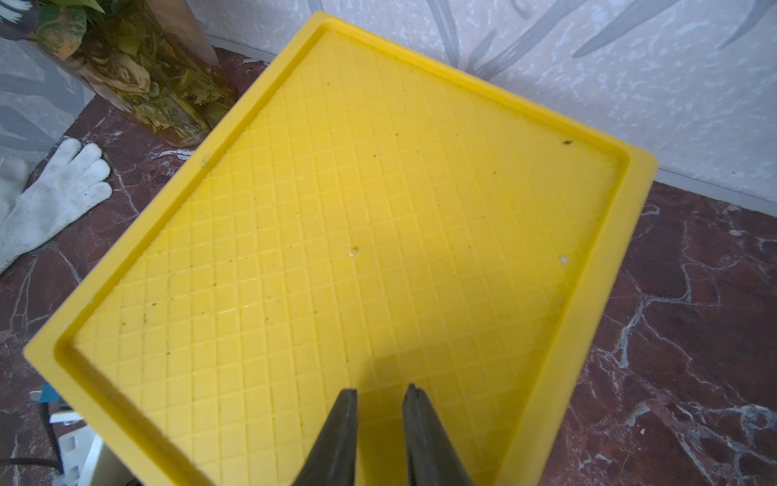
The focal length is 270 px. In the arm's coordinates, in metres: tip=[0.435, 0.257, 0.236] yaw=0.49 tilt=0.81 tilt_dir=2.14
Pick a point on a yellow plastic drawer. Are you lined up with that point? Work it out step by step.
Yellow plastic drawer: at (384, 237)
Spot straight below the gripper: (381, 398)
Gap right in the picture ≈ 0.002 m
Gap up in the picture ≈ 0.058 m
Picture right, in the arm's axes = (cos(yaw), sin(yaw)) = (cos(0.49), sin(0.49)) = (0.882, 0.471)
Picture up, in the arm's axes = (-sin(yaw), cos(yaw)) = (-0.471, 0.882)
Move = gap right × picture right + gap up × picture up = 0.002 × (0.882, 0.471) + 0.058 × (-0.471, 0.882) = (-0.026, 0.052) m
Target = tip + move = (0.435, 0.257) + (-0.026, 0.052) = (0.409, 0.309) m
Length of the move = √((-0.026)² + 0.052²) = 0.058 m
Lined up (within 0.02 m)? 0.058 ≥ 0.02, so no
